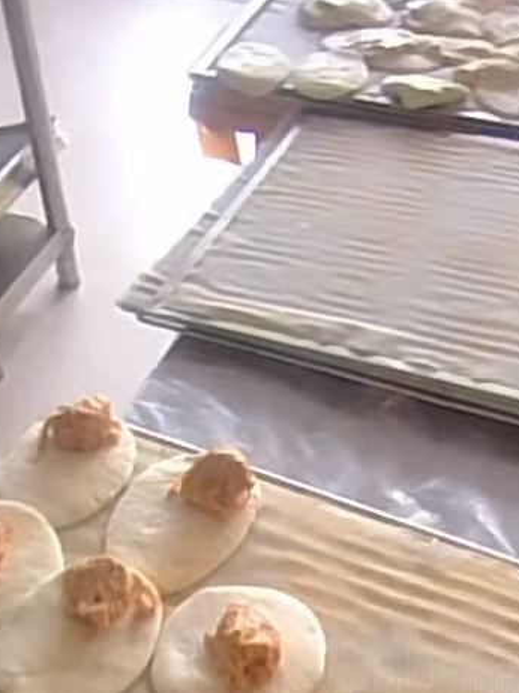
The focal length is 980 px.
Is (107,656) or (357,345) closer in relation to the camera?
(107,656)

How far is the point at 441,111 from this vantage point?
1113 mm

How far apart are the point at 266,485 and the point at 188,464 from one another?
56 mm

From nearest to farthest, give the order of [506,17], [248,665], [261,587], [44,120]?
[248,665]
[261,587]
[506,17]
[44,120]

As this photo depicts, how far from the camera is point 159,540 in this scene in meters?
0.624

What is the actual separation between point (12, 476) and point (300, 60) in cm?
70.6

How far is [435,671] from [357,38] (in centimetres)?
88.0

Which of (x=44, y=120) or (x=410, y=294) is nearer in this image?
(x=410, y=294)

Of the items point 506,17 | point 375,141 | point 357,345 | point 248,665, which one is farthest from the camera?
point 506,17

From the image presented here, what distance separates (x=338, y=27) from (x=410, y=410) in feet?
2.132

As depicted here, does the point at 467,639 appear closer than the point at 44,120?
Yes

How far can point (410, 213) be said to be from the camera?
97.8 centimetres

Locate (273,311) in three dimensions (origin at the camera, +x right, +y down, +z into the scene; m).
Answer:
(0.013, -0.030, 0.863)

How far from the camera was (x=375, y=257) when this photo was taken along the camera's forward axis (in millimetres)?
928

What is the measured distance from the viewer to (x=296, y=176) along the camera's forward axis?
41.10 inches

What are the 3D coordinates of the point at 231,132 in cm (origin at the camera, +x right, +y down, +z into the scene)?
(-3.7, -28.3, 134.0)

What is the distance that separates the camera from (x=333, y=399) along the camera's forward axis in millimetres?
833

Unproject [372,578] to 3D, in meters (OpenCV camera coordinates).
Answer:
(0.072, 0.146, 0.607)

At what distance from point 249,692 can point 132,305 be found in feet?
1.440

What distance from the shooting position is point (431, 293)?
87.9 centimetres

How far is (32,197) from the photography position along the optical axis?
7.228 feet

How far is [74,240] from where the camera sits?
2.138m

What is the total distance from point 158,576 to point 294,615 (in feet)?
0.295
